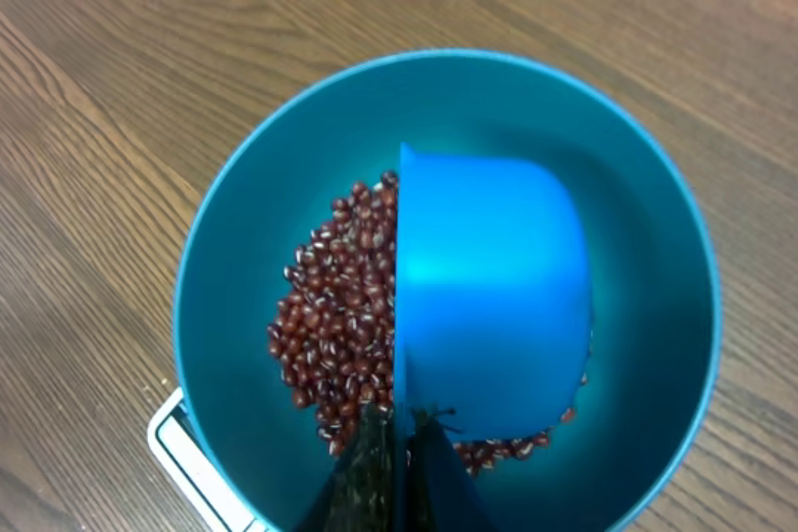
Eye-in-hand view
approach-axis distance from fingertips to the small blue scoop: 24 millimeters
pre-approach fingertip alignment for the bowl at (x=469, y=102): Right by 21 millimeters and up by 51 millimeters
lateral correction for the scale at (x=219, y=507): Left by 90 millimeters
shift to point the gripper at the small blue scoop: Right by 18 millimeters and up by 27 millimeters
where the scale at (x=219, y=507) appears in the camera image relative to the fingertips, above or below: Below
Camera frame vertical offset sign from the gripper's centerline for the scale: Down
